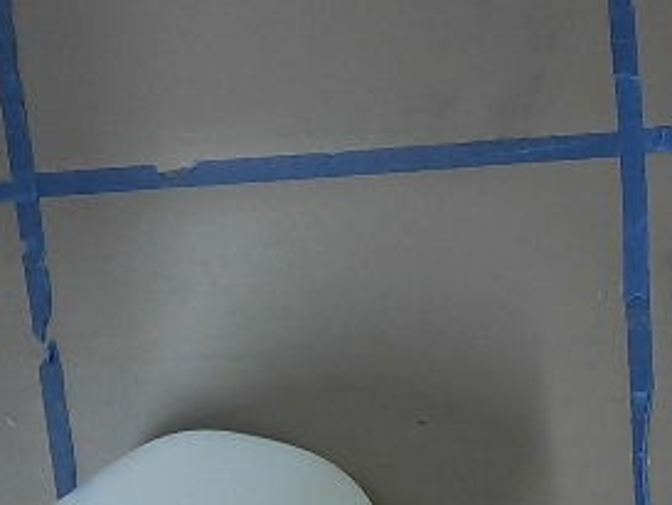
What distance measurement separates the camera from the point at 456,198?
0.450m

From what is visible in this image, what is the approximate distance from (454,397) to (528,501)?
2.11 inches

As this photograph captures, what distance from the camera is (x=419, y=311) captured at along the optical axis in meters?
0.460

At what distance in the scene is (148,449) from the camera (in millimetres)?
458

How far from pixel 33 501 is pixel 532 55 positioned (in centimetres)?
28.1

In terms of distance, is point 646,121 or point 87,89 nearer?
point 646,121

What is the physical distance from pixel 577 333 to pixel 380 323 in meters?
0.080

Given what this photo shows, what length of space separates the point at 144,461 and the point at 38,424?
3.32 inches

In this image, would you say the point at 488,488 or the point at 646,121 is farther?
the point at 488,488

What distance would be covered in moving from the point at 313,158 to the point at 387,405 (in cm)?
10.4

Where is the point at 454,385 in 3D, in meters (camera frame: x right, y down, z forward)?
(0.048, 0.054, 0.462)

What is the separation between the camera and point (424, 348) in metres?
0.462

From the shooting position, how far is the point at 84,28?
467mm

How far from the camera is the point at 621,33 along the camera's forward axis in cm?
42.7

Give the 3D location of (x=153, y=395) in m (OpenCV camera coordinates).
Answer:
(-0.074, 0.059, 0.488)

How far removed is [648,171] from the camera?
43.3 centimetres

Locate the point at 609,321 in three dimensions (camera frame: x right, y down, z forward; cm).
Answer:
(10.9, 2.8, 44.6)

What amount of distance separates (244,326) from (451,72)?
0.436ft

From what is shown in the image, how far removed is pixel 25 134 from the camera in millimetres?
479

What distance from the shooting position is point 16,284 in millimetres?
491
